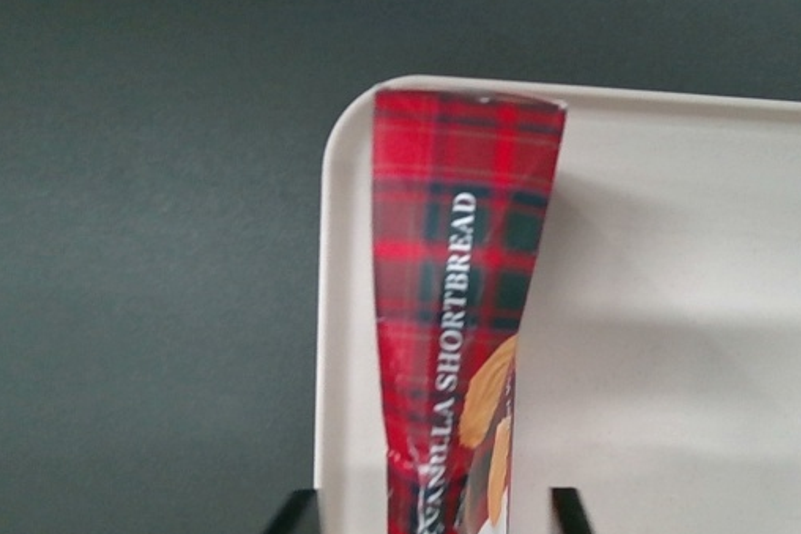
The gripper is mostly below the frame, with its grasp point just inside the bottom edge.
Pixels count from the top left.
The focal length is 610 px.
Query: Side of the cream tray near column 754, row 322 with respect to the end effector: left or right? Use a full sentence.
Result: From the hand's current position, the cream tray near column 754, row 322 is to the right.
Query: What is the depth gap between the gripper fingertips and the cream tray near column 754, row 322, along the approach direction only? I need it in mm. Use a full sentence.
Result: Ignoring sideways offset, the cream tray near column 754, row 322 is ahead of the fingertips along the gripper's pointing direction by 78 mm.
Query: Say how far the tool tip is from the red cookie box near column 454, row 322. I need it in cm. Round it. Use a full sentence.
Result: The distance from the fingertips to the red cookie box near column 454, row 322 is 7 cm.
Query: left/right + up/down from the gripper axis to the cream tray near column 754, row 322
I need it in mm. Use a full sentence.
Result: The sideways and vertical offset from the gripper's axis to the cream tray near column 754, row 322 is 121 mm right and 37 mm up.
